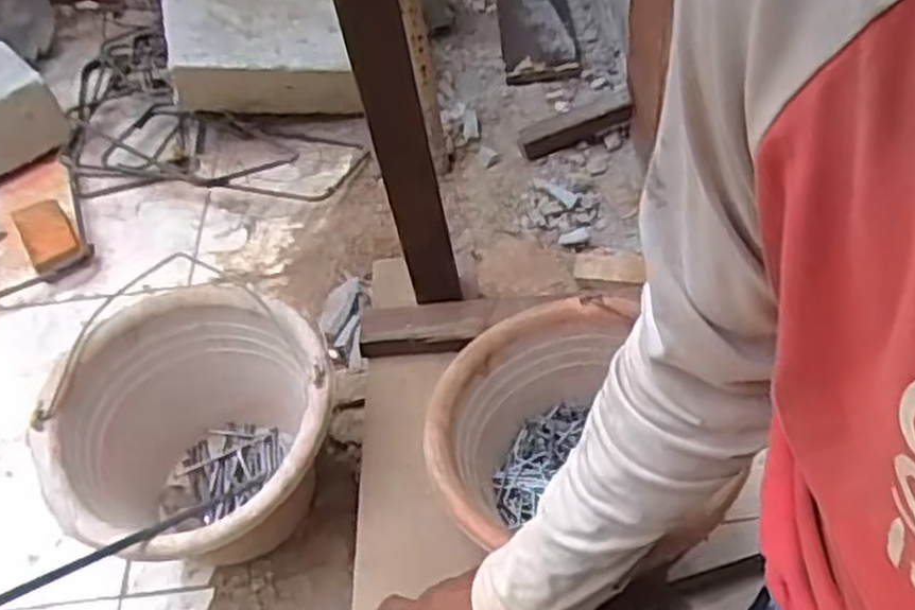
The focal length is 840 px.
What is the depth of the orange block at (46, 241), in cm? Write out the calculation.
Opposite edges: (30, 204), (58, 268)
Physical size ≈ 8.9 cm
Size in the image = sqrt((58 - 30)^2 + (268 - 204)^2) = 70 px
Distance from the camera = focal length * physical size / size in the image = 840 * 8.9 / 70 = 106.8 cm
